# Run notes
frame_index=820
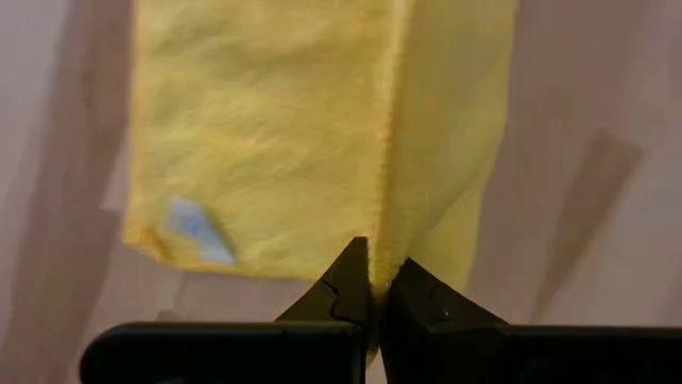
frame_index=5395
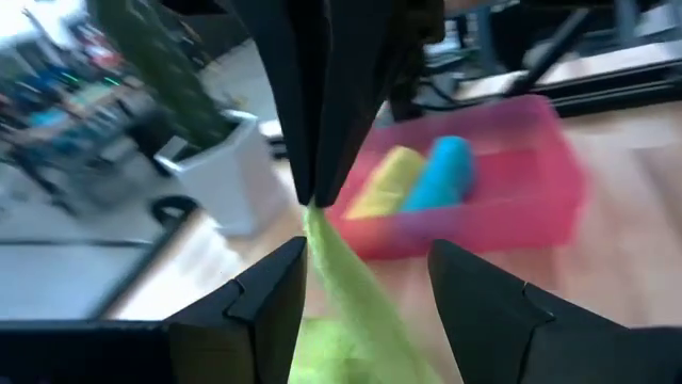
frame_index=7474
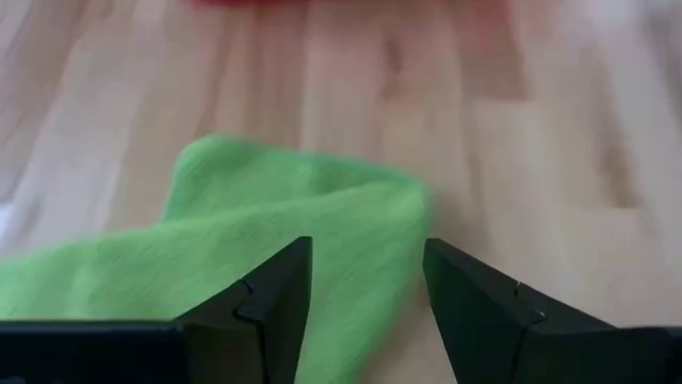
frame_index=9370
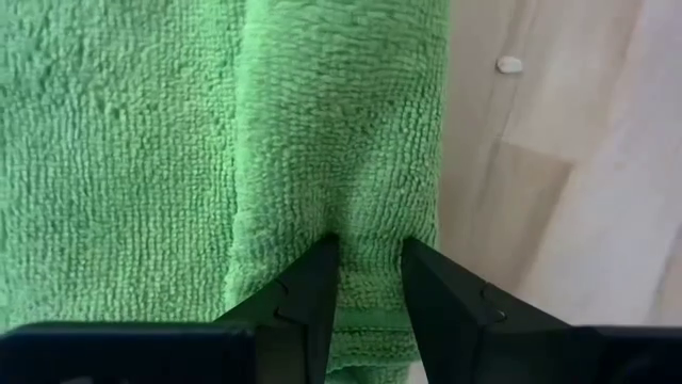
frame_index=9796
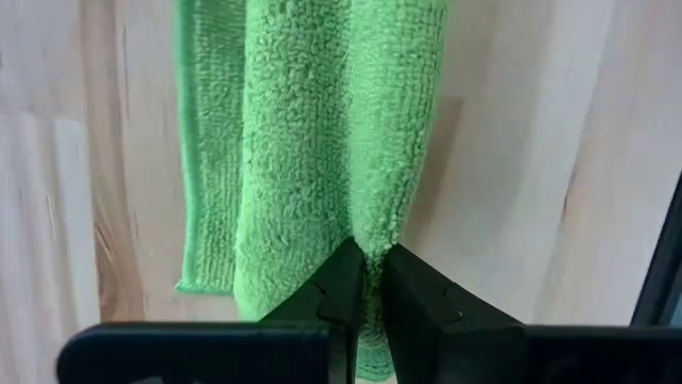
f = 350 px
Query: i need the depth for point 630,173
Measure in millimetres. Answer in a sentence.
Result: The z-distance from the camera to point 630,173 is 116mm.
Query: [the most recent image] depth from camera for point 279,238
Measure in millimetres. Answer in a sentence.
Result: Relative to the camera, point 279,238 sits at a depth of 101mm.
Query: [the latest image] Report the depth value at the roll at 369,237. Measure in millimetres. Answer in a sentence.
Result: From the lens, the roll at 369,237 is about 96mm away.
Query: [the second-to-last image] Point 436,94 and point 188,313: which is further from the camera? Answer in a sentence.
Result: From the camera's viewpoint, the farther of point 436,94 and point 188,313 is point 188,313.
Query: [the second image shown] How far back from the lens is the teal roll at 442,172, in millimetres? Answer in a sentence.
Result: The estimated depth of the teal roll at 442,172 from the camera is 384mm.
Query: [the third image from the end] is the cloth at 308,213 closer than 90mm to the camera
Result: No.
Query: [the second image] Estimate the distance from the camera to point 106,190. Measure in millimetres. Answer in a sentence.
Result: The depth at point 106,190 is 3484mm.
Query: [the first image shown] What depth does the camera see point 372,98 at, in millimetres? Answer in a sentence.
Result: The distance from the camera to point 372,98 comes out to 166mm.
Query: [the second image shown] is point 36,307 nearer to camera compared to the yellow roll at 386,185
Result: No.
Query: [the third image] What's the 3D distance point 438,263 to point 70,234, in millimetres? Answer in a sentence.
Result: Measured point to point, point 438,263 and point 70,234 are 162mm apart.
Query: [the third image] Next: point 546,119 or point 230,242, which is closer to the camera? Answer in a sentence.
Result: Of point 546,119 and point 230,242, the lower depth value goes to point 230,242.
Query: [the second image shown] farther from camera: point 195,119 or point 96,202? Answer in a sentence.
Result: In terms of distance to the camera, between point 195,119 and point 96,202 the larger belongs to point 96,202.
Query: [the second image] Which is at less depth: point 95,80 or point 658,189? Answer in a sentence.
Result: Looking at point 95,80 and point 658,189, what sits nearer the lens is point 658,189.
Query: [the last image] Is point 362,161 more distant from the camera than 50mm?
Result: Yes.
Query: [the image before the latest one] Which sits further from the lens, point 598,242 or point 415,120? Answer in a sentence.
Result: In terms of distance to the camera, between point 415,120 and point 598,242 the larger belongs to point 598,242.
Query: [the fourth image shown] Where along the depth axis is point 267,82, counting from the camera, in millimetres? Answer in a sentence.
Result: Measured from the camera, point 267,82 is 89mm away.
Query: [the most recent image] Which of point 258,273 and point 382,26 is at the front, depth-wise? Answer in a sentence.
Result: Between point 258,273 and point 382,26, the one more in the foreground is point 382,26.
